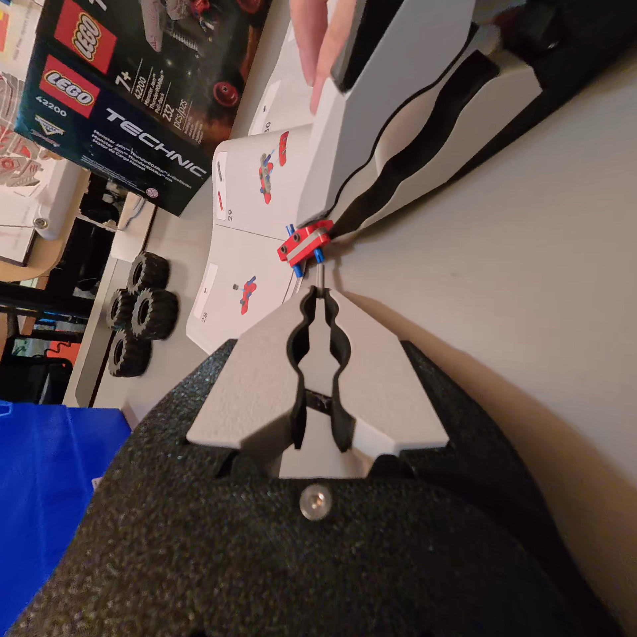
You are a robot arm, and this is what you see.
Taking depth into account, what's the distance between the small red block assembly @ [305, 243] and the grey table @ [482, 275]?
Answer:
91 mm.
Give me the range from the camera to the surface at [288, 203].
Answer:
178 mm.
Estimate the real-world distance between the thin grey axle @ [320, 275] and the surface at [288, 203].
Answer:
63 mm.
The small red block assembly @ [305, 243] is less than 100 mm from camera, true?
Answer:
No.
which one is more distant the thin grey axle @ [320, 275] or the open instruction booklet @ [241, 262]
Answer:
The open instruction booklet.
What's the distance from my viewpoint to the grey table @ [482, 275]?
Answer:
114 mm.
